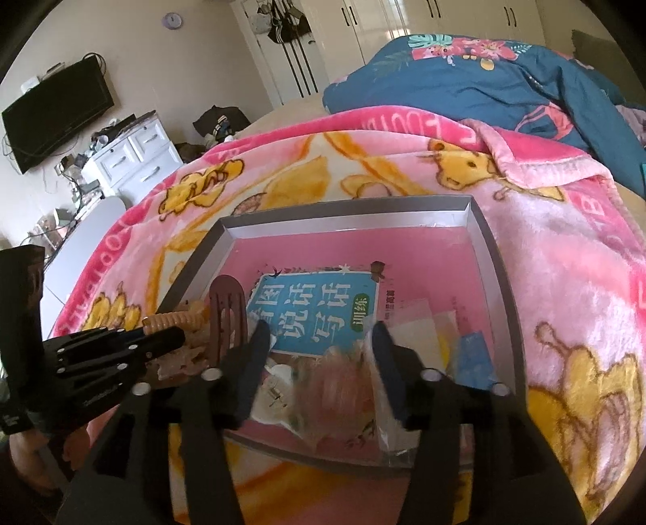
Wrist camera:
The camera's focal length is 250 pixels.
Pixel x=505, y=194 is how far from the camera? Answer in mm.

224 mm.

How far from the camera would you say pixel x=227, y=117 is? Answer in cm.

176.2 cm.

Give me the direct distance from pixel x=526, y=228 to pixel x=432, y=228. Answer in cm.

10.4 cm.

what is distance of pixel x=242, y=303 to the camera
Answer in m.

0.188 m.

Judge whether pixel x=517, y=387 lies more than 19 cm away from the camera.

No.

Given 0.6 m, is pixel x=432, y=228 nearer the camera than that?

Yes.

